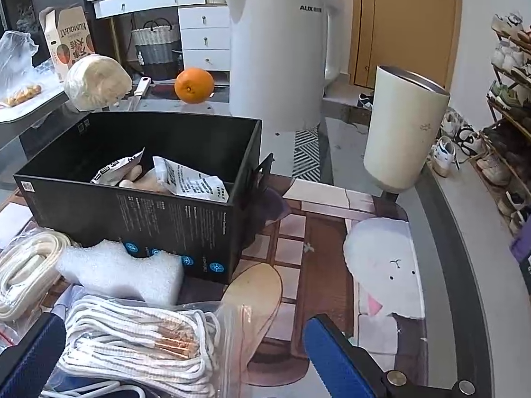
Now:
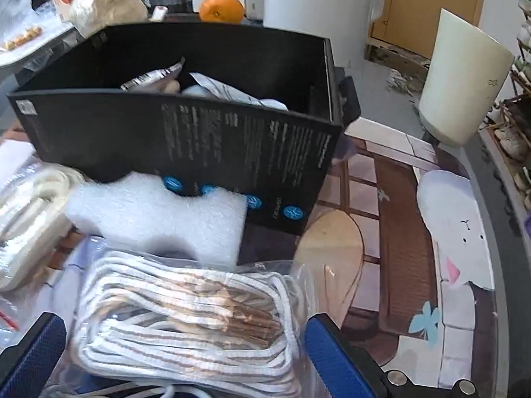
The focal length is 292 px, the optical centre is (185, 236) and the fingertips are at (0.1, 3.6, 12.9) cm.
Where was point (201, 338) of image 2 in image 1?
[140, 352]
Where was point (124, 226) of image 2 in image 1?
[96, 278]
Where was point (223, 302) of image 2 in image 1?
[158, 329]
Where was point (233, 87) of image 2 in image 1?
[186, 166]
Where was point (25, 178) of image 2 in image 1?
[26, 239]
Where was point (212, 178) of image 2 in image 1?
[157, 244]
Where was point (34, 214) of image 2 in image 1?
[32, 266]
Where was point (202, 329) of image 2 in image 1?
[142, 347]
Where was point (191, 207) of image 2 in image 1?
[141, 265]
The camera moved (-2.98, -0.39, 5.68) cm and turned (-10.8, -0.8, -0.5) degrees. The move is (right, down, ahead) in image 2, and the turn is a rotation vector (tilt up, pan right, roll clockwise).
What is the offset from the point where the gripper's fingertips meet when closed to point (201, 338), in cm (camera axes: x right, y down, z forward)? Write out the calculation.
Match in image 1: (140, 352)
Lens distortion: too large to triangulate
Estimated depth ≈ 10.7 cm
Right of the camera ≈ 0.6 cm
Down from the camera ≈ 3.9 cm
From the fingertips = (right, down, depth) - fingertips = (0.6, 3.9, 10.7) - (0.1, 3.6, 12.9) = (0.5, 0.3, -2.2) cm
Between the fingers? yes
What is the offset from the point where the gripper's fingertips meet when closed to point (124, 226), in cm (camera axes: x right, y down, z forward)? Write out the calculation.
Match in image 1: (96, 278)
Lens distortion: too large to triangulate
Estimated depth ≈ 13.9 cm
Right of the camera = (x - centre x) * depth / focal length = (124 - 185) * 13.9 / 292 = -2.9 cm
Down from the camera = (y - centre y) * depth / focal length = (226 - 236) * 13.9 / 292 = -0.5 cm
From the fingertips = (right, down, depth) - fingertips = (-2.9, -0.5, 13.9) - (0.1, 3.6, 12.9) = (-3.0, -4.1, 1.0) cm
Between the fingers? no
